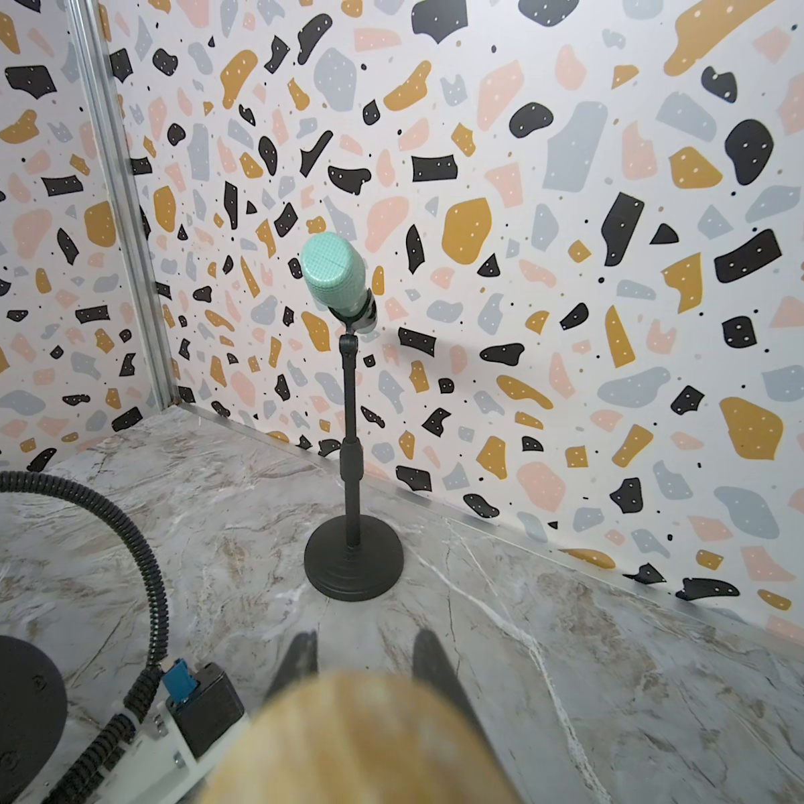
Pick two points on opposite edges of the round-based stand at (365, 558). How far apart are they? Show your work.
Physical span ≈ 11.2 cm
Edge pixels: (304, 558), (403, 558)
Span in the image = 403 - 304 = 99 px
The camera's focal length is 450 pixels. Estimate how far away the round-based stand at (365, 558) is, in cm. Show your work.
Distance from the camera = focal length × physical span / span in the image = 450 × 11.2 / 99 = 50.9 cm
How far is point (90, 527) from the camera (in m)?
0.577
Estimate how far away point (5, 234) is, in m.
0.639
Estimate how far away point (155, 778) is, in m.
0.227
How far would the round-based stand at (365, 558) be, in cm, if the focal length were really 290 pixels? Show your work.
Distance from the camera = focal length × physical span / span in the image = 290 × 11.2 / 99 = 32.8 cm
